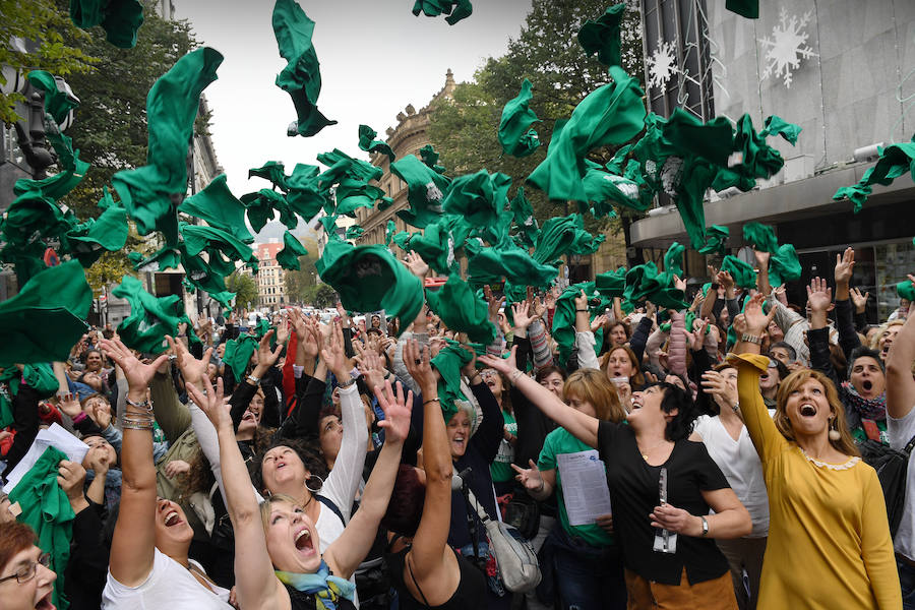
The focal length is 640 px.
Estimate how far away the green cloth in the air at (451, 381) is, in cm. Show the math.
Opposite edges: (464, 346), (445, 421)
Actual span ≈ 35.2 cm
Span in pixels = √((464 − 445)² + (421 − 346)²) = 77 px
Depth = focal length × actual span / span in pixels = 640 × 35.2 / 77 = 292.6 cm
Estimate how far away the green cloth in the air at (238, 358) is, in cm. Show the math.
Opposite edges: (257, 338), (236, 382)
Actual span ≈ 39.4 cm
Span in pixels = √((257 − 236)² + (382 − 338)²) = 49 px
Depth = focal length × actual span / span in pixels = 640 × 39.4 / 49 = 514.6 cm
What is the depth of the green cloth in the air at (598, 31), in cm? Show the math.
Opposite edges: (609, 7), (609, 67)
Actual span ≈ 23.5 cm
Span in pixels = 67 − 7 = 60 px
Depth = focal length × actual span / span in pixels = 640 × 23.5 / 60 = 250.7 cm
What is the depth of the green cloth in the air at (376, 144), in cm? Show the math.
Opposite edges: (358, 129), (395, 159)
Actual span ≈ 29.3 cm
Span in pixels = √((395 − 358)² + (159 − 129)²) = 48 px
Depth = focal length × actual span / span in pixels = 640 × 29.3 / 48 = 390.7 cm
